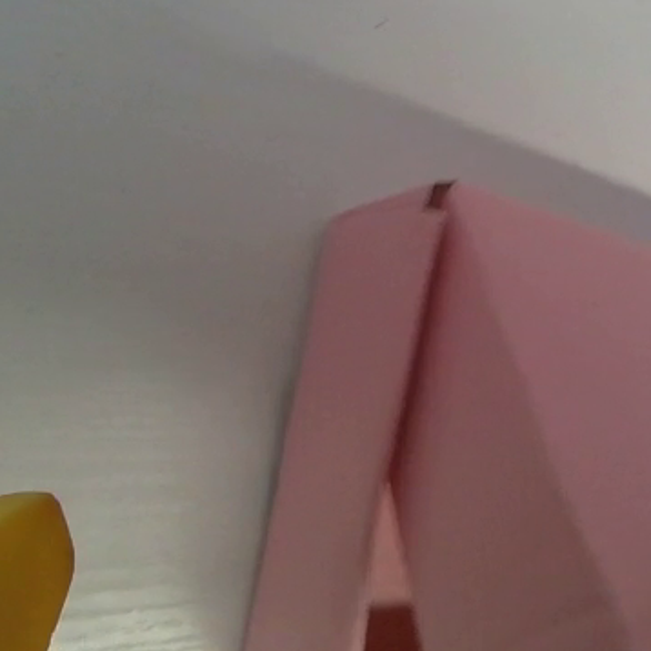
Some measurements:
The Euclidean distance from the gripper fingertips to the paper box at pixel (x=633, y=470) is 0.031 m.
